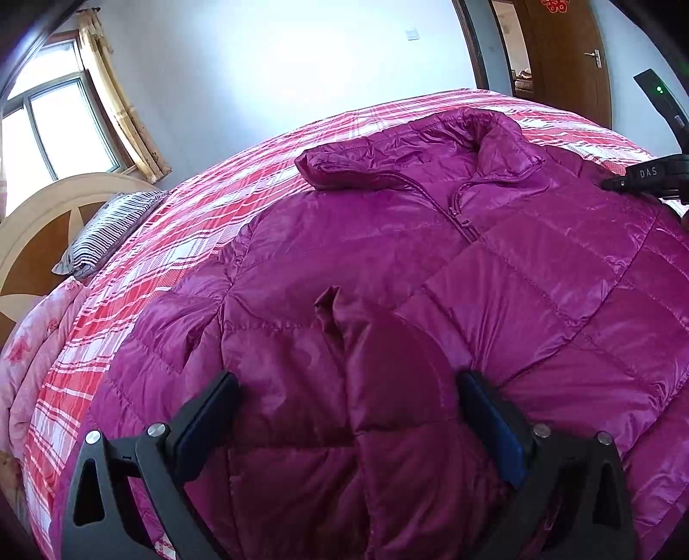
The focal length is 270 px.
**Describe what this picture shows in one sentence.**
A gripper's two dark jaws are at a purple quilted jacket spread out on a bed with a red and white patterned cover, in a bedroom with a window and a wooden door.

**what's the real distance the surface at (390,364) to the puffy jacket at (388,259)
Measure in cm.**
It comes to 6.4 centimeters.

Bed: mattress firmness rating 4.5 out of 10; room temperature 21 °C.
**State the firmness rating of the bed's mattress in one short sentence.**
The mattress has a firmness rating of 4.5 out of 10.

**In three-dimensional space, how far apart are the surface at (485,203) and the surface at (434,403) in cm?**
15.6 centimeters

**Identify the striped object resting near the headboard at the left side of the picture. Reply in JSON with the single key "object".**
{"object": "pillow"}

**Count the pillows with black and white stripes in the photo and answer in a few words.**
One striped pillow.

